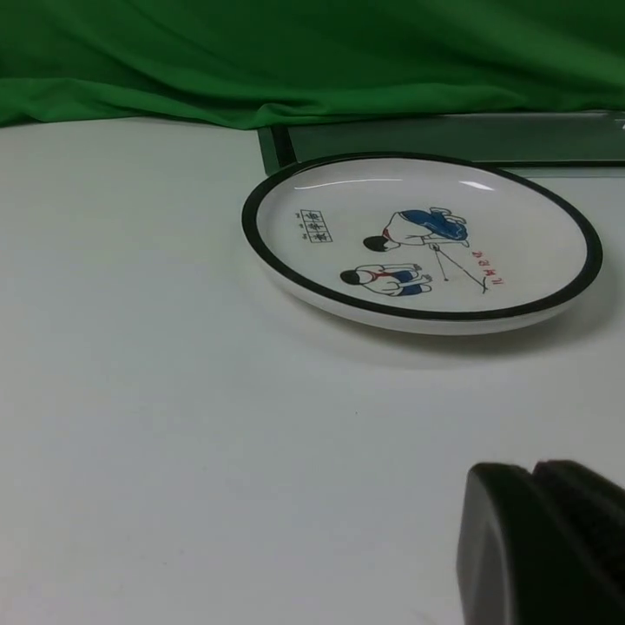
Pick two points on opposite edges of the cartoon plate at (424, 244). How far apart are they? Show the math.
True size ≈ 18.4 cm
Edges: (242, 221), (600, 266)
Size in the image = √((600 − 242)² + (266 − 221)²) = 361 px
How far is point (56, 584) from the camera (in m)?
0.268
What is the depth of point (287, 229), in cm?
45.8
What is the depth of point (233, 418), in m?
0.336
